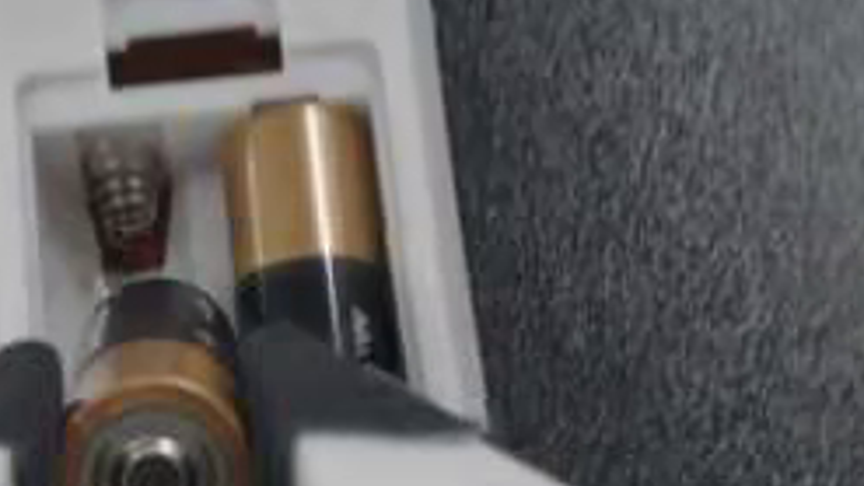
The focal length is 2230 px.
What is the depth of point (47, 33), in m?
0.200
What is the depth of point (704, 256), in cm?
21.4
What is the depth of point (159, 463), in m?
0.126
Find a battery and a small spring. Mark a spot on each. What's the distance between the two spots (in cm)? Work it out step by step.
Battery: pixel (299, 155), depth ~ 19.5 cm
Small spring: pixel (127, 173), depth ~ 20.1 cm
Difference across the image ~ 1.5 cm
Depth difference = 20.1 - 19.5 = 0.6 cm
Straight-line distance = sqrt(difference across the image**2 + depth difference**2) = sqrt(1.5**2 + 0.6**2) = 1.6 cm
